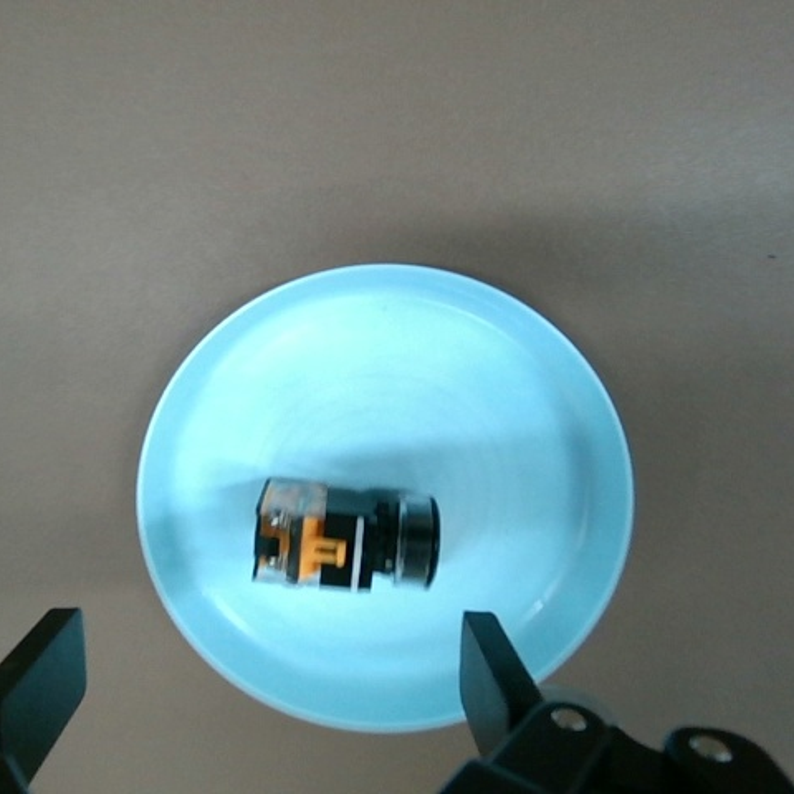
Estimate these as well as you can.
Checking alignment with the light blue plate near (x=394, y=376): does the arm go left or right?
Right.
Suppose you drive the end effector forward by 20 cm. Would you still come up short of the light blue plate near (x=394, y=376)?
No.
